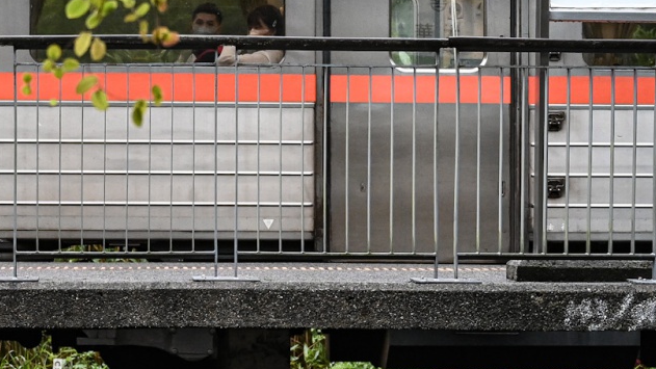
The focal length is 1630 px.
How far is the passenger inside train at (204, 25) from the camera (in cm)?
1053.1
